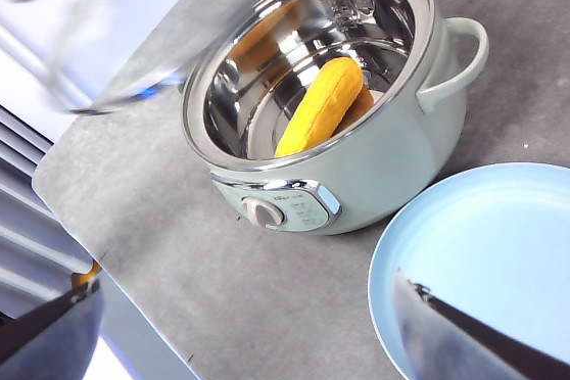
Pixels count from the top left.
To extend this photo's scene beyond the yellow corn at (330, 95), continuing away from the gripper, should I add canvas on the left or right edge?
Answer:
right
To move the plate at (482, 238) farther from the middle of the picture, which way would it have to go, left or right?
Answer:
right
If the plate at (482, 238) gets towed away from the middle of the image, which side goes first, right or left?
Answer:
right
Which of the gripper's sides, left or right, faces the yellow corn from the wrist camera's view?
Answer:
right
